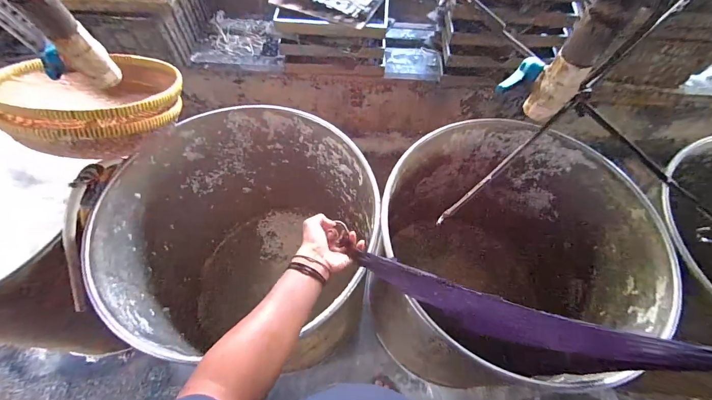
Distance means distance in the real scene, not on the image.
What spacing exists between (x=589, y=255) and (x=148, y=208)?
5.268 ft

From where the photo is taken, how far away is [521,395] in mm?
1469

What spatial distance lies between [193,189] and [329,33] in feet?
3.336

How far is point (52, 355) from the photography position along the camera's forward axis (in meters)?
1.516

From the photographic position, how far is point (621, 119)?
1915 mm

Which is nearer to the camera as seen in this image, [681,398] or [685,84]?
[681,398]

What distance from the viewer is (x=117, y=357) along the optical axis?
151.3 centimetres

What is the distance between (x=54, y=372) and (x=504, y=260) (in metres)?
2.116

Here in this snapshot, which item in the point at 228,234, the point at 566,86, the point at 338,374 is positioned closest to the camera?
the point at 566,86

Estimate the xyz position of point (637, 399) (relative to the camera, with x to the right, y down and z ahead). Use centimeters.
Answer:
(117.3, 83.2, 136.9)

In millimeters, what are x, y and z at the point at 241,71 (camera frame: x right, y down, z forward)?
(-629, -707, 1810)

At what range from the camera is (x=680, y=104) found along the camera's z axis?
168.7 cm

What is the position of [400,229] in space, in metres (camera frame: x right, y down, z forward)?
(0.209, 0.142, 1.564)

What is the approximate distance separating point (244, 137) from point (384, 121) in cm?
101.9

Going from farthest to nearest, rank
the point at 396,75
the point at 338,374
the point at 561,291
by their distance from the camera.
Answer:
the point at 396,75 > the point at 338,374 > the point at 561,291

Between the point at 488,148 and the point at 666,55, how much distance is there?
1.102m

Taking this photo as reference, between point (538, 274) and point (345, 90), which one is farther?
point (345, 90)

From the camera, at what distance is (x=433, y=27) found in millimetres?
1850

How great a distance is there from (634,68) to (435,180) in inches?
49.13

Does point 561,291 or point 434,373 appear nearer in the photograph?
point 561,291

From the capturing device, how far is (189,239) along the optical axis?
55.43 inches

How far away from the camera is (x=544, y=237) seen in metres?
1.379

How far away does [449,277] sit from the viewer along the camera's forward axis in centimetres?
155.8
